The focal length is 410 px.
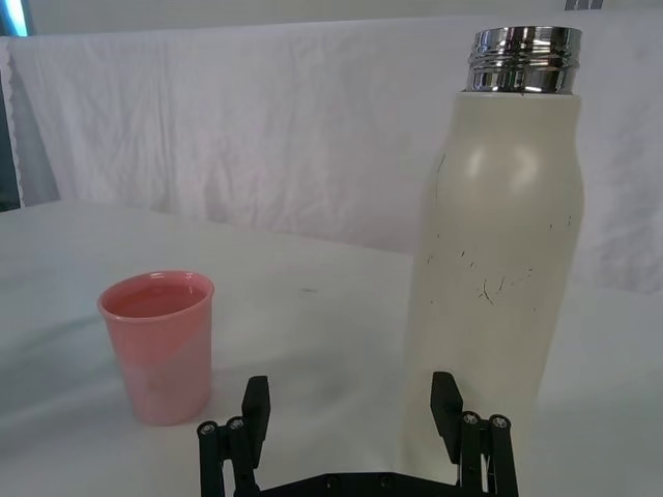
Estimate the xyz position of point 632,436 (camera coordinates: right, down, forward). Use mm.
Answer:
(193, 118, 262)

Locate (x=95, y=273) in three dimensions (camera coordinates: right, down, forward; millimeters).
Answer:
(-290, 23, 490)

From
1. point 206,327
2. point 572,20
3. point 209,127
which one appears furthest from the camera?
point 209,127

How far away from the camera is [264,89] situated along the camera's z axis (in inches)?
25.31

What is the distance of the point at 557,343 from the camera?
1.205 feet

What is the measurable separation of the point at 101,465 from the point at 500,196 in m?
0.258

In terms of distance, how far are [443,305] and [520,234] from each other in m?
0.042

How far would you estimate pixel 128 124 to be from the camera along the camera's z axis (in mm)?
774

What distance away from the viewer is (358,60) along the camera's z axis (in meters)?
0.573

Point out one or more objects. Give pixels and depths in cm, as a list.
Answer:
- cup lid (161, 343): 23.6 cm
- thermos (499, 254): 15.2 cm

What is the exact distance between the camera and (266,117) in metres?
0.656

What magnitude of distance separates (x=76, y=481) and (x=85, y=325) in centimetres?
18.7

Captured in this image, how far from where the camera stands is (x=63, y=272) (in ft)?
1.612

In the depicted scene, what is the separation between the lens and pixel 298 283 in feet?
1.565

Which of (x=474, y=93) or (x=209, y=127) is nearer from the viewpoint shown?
(x=474, y=93)

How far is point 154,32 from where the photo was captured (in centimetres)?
70.2

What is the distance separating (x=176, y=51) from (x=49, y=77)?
346 mm

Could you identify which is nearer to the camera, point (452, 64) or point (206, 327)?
point (206, 327)
